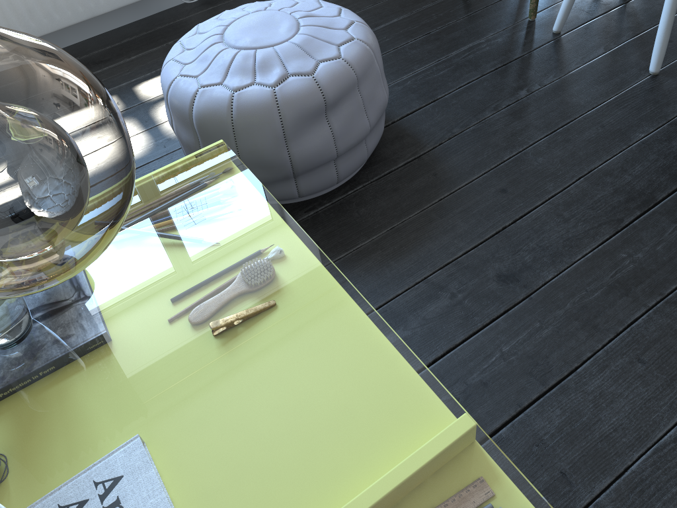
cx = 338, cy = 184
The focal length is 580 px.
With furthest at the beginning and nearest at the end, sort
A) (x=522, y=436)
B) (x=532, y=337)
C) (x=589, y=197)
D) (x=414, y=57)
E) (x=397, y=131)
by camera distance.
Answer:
(x=414, y=57) → (x=397, y=131) → (x=589, y=197) → (x=532, y=337) → (x=522, y=436)

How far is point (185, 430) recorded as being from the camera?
33.3 ft

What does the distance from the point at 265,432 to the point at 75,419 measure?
3.25 m

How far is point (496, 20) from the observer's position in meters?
2.16

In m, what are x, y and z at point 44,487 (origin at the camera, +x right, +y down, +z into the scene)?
(-4.82, 4.97, 9.55)

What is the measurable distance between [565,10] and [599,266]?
1051 millimetres

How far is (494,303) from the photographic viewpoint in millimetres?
1255

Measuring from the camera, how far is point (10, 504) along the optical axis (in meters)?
9.35

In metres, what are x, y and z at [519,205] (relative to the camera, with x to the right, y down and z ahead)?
(0.45, 0.05, 1.46)

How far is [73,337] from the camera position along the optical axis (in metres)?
10.3

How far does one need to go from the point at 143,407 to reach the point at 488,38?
33.0 feet

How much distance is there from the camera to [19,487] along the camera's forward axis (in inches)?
373

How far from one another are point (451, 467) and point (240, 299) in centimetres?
452

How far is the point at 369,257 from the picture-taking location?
54.9 inches

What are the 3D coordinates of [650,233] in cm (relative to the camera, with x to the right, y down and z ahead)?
(72, 11, 134)

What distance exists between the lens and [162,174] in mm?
10512

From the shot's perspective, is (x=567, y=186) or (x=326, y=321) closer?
(x=567, y=186)

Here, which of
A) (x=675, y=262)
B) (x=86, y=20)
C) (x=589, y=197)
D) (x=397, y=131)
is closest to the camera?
(x=675, y=262)

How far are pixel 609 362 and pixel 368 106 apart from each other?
31.0 inches

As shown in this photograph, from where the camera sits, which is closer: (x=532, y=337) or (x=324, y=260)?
(x=532, y=337)

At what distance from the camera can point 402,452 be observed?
9653 millimetres

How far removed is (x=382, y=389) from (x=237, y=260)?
11.3 ft

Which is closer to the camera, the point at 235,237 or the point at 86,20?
the point at 86,20
